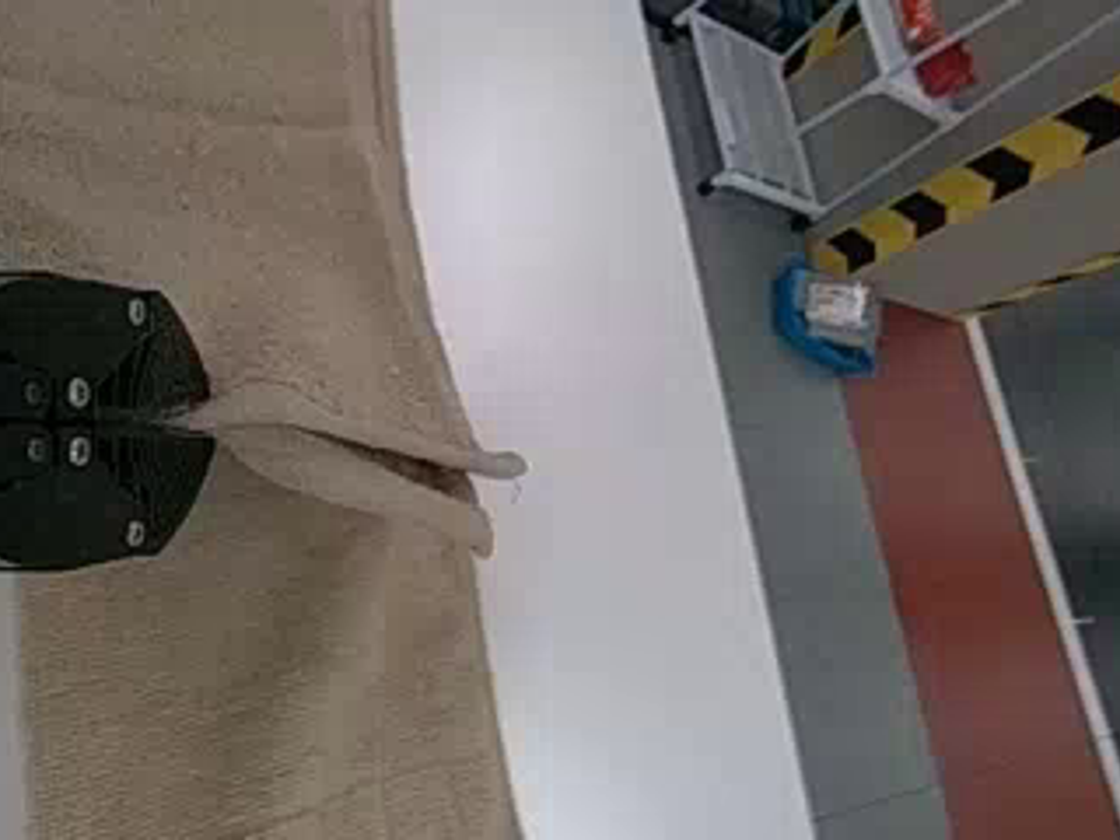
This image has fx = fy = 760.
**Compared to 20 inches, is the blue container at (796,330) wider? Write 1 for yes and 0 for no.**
0

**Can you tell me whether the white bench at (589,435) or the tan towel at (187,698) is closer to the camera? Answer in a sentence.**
Comparing the white bench at (589,435) and the tan towel at (187,698), the smaller distance from the camera belongs to the tan towel.

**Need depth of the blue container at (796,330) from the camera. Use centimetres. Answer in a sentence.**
From the lens, the blue container at (796,330) is about 189.9 centimetres away.

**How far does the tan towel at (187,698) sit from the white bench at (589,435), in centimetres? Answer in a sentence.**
The estimated distance from the tan towel at (187,698) to the white bench at (589,435) is 23.0 centimetres.

